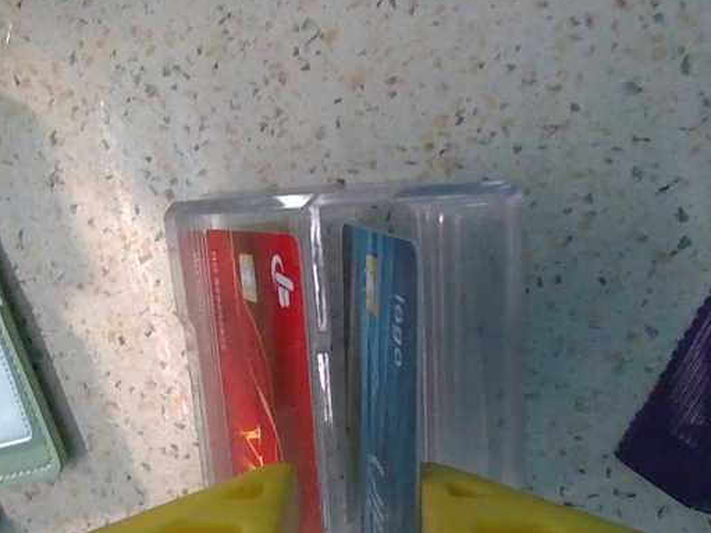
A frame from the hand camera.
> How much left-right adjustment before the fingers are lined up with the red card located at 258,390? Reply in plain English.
Measured sideways from the fingers, the position of the red card located at 258,390 is 0.022 m left.
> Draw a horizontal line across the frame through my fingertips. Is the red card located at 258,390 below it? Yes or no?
No.
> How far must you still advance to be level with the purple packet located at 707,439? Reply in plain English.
Measured along the approach axis, the fingertips are short of the purple packet located at 707,439 by 0.029 m.
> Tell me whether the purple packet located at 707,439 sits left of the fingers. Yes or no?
no
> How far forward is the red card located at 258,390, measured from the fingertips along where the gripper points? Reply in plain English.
The approach depth from the fingertips to the red card located at 258,390 is about 0.034 m.
